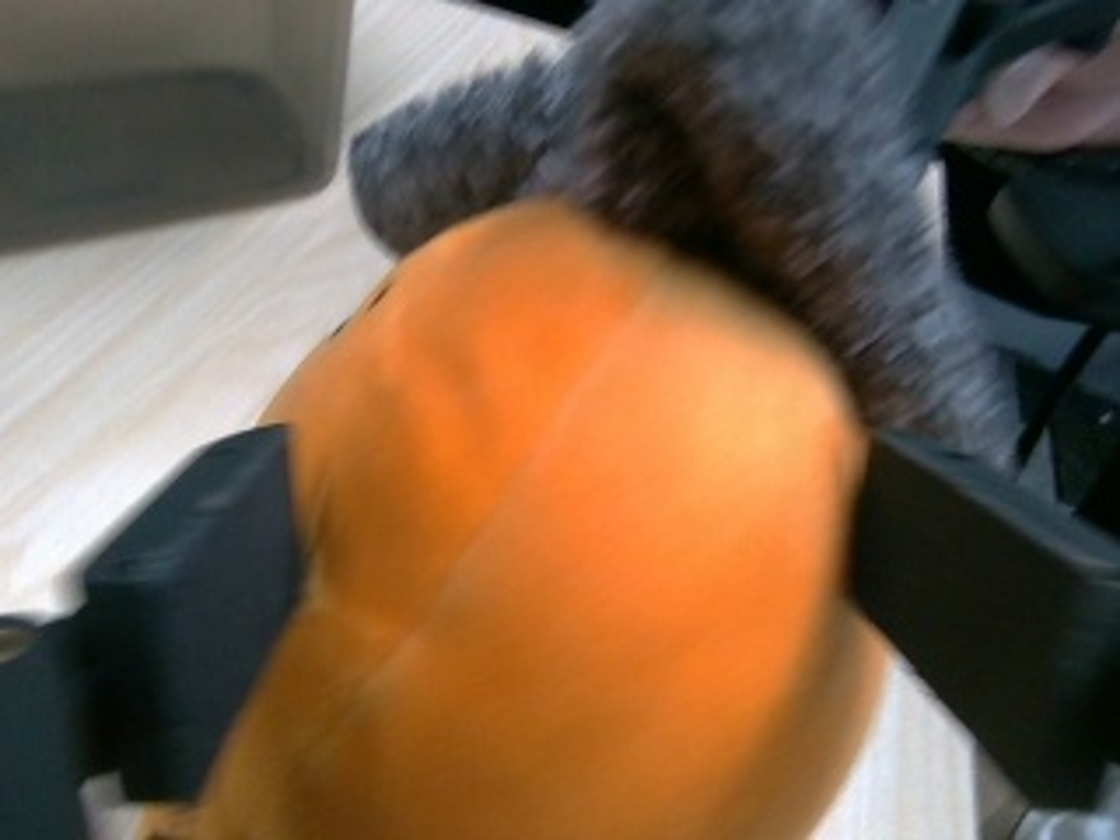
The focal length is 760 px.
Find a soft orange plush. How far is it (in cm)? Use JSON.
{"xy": [575, 663], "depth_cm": 7.8}
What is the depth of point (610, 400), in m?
0.092
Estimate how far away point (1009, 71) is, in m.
0.127
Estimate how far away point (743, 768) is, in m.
0.083
